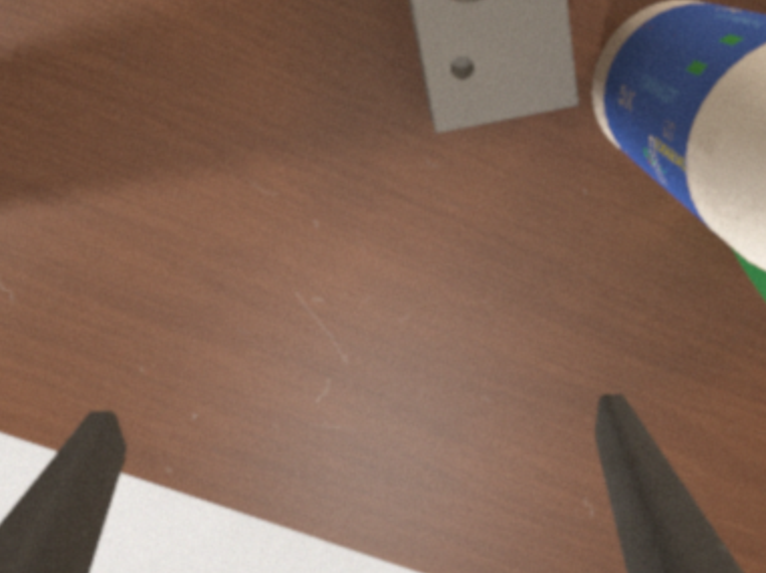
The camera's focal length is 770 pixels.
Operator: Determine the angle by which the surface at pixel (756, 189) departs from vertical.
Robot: 29°
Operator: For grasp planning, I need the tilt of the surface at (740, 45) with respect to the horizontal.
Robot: 90°
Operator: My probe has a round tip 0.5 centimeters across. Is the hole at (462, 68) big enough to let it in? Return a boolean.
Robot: True
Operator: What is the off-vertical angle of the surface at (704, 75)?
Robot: 0°
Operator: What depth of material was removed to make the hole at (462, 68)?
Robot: 0.4 centimeters
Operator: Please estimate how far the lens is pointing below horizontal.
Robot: 65°
